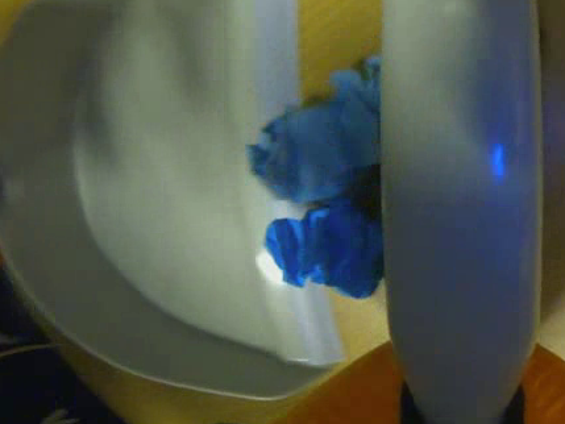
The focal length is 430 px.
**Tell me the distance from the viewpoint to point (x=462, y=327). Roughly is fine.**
85 mm

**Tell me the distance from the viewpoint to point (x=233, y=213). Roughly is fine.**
187 mm

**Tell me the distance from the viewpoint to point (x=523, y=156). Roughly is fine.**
76 mm

